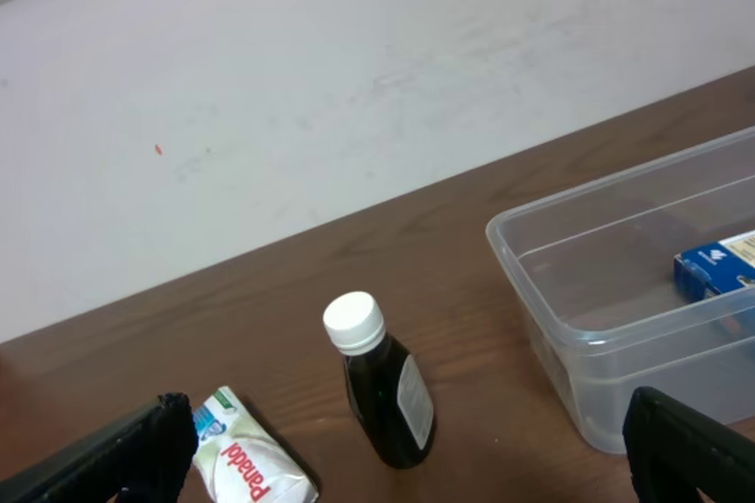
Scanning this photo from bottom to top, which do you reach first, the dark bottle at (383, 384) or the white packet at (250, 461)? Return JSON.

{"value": "the white packet"}

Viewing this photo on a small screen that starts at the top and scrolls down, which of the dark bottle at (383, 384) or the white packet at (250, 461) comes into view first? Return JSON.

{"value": "the dark bottle"}

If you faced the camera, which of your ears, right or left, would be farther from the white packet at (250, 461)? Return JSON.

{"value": "left"}

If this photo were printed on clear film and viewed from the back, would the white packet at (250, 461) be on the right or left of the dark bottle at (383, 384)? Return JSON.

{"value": "right"}

